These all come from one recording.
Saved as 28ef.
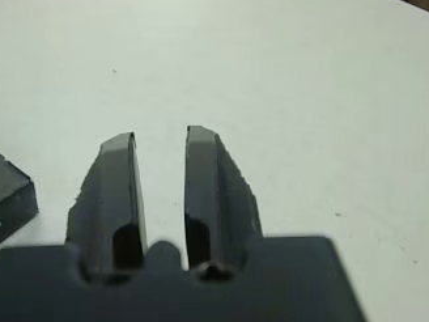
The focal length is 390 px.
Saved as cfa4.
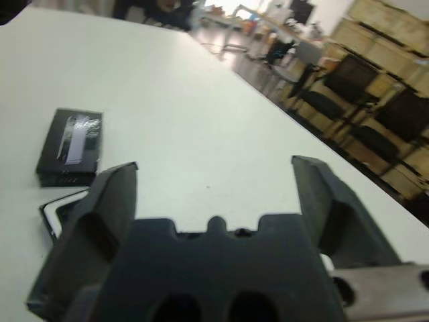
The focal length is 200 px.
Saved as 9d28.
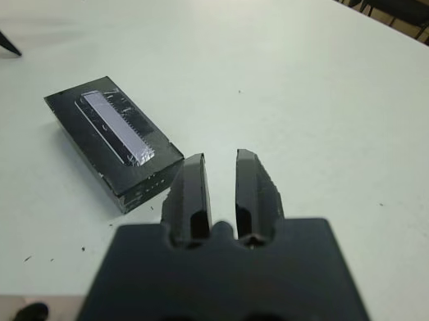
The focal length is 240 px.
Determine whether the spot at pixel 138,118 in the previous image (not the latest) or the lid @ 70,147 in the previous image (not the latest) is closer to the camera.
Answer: lid @ 70,147 in the previous image (not the latest)
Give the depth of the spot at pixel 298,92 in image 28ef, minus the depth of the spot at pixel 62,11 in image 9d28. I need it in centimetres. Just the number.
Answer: -5.1
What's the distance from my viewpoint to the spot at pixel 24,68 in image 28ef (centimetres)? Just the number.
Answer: 26.9
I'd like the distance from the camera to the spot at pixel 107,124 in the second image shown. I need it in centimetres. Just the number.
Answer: 31.8
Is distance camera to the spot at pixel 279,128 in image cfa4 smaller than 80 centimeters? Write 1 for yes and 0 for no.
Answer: 1
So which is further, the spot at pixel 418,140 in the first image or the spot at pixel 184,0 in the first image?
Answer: spot at pixel 184,0 in the first image
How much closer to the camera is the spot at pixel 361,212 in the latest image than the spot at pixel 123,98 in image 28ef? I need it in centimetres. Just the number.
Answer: 7.6
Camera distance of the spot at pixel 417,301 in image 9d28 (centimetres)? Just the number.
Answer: 15.4
